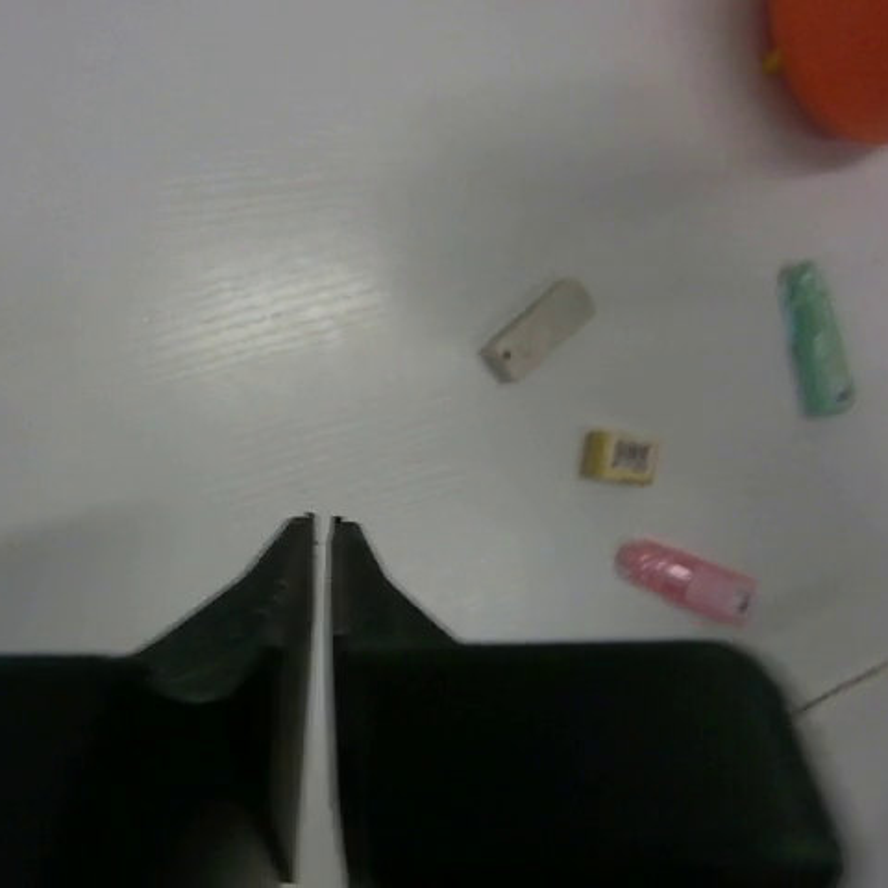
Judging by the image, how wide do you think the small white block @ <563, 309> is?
Just about 2.1 centimetres.
